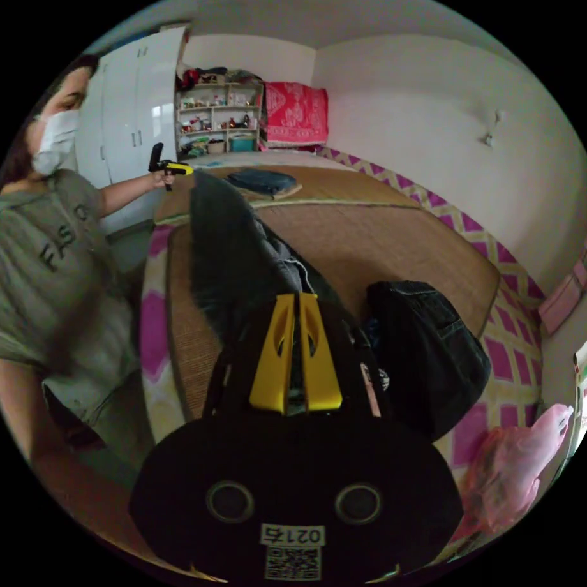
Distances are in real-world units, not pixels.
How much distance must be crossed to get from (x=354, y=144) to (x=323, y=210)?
7.027ft

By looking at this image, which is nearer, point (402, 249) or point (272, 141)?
point (402, 249)

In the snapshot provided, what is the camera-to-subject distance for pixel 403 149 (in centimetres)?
142.5

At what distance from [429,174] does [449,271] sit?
1451 millimetres

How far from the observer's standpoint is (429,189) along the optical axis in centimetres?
139.0

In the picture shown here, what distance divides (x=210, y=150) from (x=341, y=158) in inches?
83.96

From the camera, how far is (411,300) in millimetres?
374

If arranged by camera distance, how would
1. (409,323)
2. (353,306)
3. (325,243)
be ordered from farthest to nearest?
(325,243) → (353,306) → (409,323)

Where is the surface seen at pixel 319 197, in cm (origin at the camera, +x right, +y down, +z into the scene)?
(15.8, -58.0, 99.2)

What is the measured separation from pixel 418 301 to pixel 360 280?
21.1 cm

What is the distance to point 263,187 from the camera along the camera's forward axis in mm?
911

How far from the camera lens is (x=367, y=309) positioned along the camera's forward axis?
482 millimetres

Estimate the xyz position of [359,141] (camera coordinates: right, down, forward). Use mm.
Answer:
(901, -2116, 1865)

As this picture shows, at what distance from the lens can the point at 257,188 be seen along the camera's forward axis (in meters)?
0.92

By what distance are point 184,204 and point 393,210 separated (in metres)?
1.34

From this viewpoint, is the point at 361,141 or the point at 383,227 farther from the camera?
the point at 361,141

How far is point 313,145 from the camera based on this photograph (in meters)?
2.45

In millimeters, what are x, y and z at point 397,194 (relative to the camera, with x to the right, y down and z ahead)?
(1034, -990, 1468)

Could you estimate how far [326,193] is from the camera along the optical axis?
1.07 metres

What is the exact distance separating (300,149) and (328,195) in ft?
7.56

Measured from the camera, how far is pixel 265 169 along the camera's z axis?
141.7 centimetres

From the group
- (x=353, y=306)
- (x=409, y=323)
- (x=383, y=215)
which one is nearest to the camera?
(x=409, y=323)

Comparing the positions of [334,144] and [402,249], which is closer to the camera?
[402,249]
